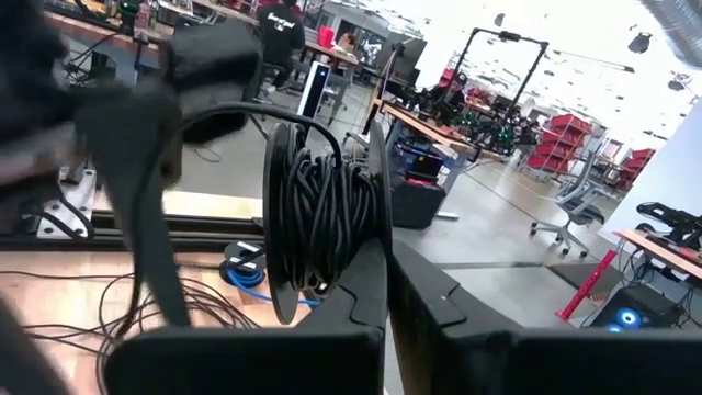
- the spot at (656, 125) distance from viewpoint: 4.28 m
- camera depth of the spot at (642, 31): 4.18 m
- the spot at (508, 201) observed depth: 4.65 m
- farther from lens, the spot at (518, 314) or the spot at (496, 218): the spot at (496, 218)
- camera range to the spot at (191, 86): 0.14 m
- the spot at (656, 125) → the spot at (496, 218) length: 2.44 m
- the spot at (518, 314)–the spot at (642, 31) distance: 4.08 m
